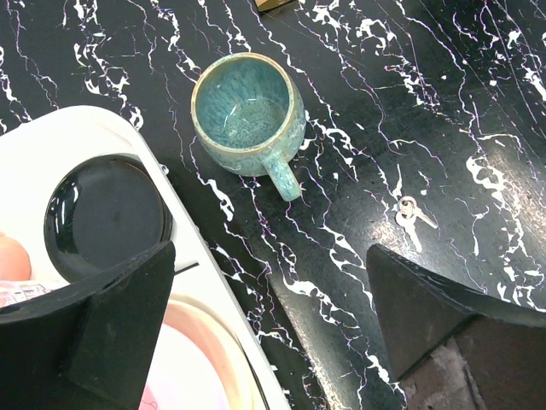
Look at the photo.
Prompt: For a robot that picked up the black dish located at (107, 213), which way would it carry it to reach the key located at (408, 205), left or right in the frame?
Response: right

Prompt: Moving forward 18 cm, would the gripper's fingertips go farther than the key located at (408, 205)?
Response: Yes.

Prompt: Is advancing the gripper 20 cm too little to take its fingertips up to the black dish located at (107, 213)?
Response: No.

